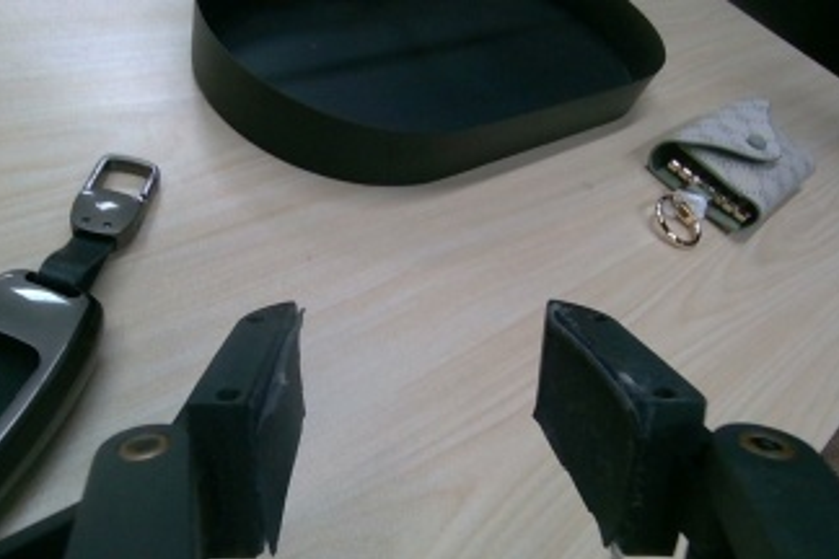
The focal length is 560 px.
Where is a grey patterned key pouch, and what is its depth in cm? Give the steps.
Location: (728, 159)
Endpoints: (696, 119), (769, 214)
Size in the image = √((769 − 696)² + (214 − 119)²) = 120 px
Physical size ≈ 6.5 cm
Distance = focal length × physical size ÷ size in the image = 560 × 6.5 ÷ 120 = 30.3 cm
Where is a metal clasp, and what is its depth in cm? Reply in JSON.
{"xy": [110, 210], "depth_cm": 18.5}
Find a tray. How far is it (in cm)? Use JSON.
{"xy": [389, 91], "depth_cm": 28.0}
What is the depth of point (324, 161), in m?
0.23
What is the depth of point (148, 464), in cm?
6.7
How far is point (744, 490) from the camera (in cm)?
5.9
